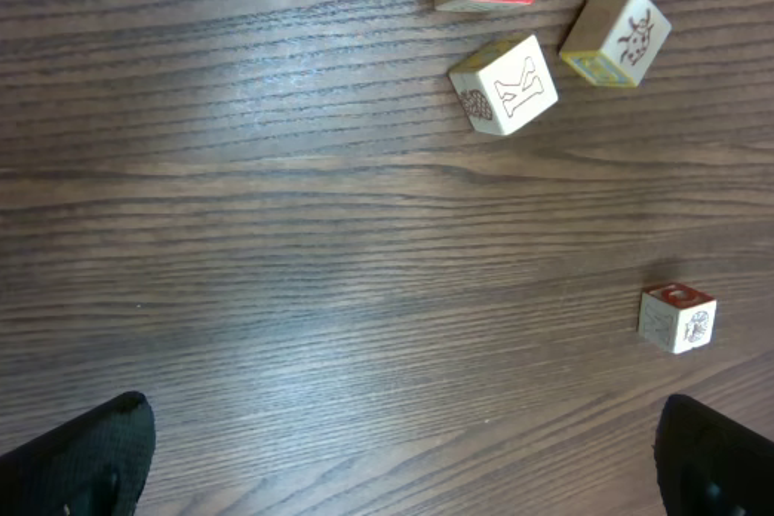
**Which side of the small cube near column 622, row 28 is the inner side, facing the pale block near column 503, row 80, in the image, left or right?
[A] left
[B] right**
A

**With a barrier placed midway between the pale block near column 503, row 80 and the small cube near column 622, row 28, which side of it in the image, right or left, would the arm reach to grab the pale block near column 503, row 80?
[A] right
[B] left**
B

